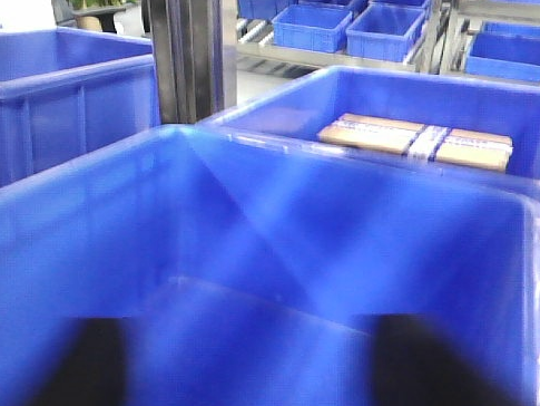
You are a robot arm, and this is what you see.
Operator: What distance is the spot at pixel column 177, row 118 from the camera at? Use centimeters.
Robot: 83.3 cm.
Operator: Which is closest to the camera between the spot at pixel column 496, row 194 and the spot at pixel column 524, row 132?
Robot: The spot at pixel column 496, row 194.
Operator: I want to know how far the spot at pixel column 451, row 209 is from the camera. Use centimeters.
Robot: 44.1 cm.
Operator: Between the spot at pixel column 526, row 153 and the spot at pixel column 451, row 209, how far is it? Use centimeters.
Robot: 44.8 cm.
